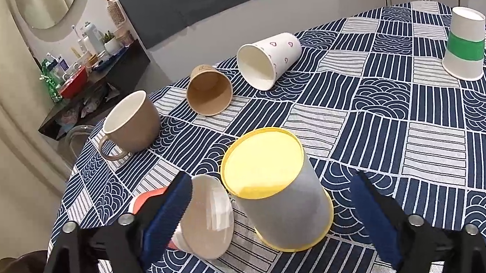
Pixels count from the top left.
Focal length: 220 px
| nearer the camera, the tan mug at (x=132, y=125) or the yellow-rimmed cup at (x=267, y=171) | yellow-rimmed cup |
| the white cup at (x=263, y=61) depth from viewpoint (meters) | 0.324 |
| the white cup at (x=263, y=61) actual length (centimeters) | 10.3 |
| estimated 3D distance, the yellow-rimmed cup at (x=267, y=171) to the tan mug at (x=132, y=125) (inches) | 10.4 |
